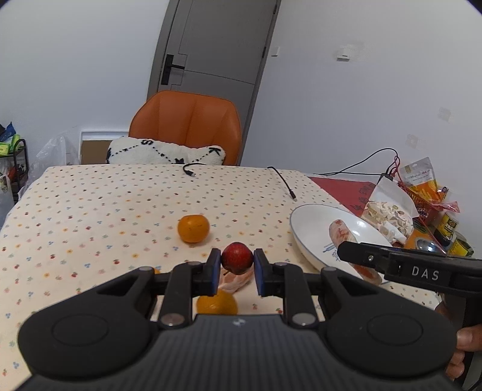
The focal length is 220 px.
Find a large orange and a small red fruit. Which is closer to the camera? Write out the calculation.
Large orange: at (193, 227), depth: about 28.1 cm
Small red fruit: at (236, 257), depth: about 14.6 cm
Depths: 14.6 < 28.1
Closer: small red fruit
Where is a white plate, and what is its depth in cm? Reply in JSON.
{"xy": [310, 220], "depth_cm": 38.7}
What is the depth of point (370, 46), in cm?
79.5
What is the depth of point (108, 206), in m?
0.321
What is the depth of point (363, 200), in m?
0.635
